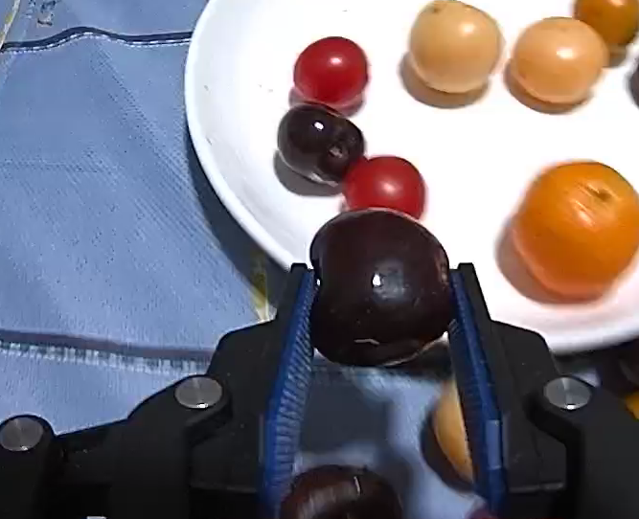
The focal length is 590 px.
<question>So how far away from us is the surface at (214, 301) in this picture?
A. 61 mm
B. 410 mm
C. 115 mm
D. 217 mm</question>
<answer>D.</answer>
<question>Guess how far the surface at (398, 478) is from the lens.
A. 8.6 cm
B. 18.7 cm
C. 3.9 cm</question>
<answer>B.</answer>
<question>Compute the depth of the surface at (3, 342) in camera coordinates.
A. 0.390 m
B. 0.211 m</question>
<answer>B.</answer>
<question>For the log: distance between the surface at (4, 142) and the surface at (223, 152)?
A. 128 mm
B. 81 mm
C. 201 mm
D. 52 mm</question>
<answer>A.</answer>
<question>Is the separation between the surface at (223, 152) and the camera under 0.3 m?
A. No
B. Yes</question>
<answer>B.</answer>
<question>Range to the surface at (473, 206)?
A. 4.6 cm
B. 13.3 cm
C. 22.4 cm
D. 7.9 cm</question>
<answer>C.</answer>
